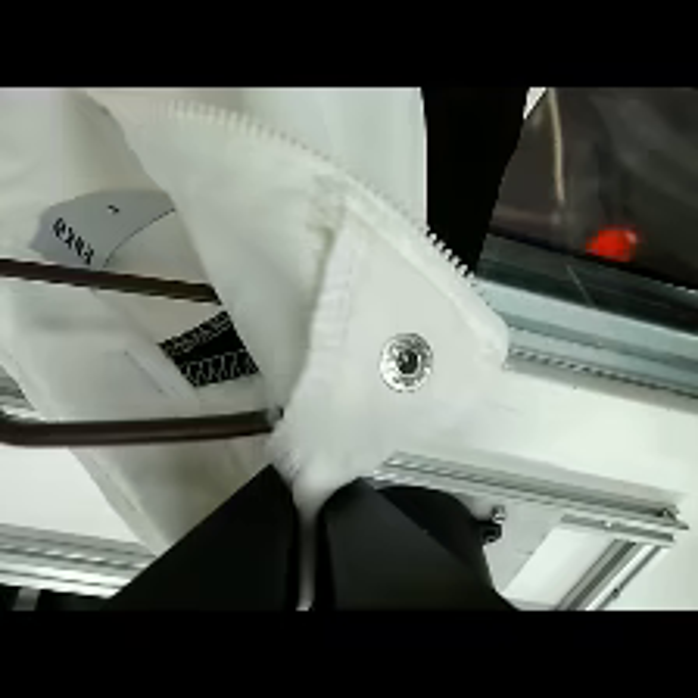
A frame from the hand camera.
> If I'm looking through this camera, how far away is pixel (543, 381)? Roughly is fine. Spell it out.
forty-four centimetres
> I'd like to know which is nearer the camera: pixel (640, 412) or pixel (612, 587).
pixel (640, 412)
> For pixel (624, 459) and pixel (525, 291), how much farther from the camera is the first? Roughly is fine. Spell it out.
seven centimetres
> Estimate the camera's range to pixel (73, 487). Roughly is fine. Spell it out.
forty-eight centimetres
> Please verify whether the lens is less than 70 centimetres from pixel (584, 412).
yes
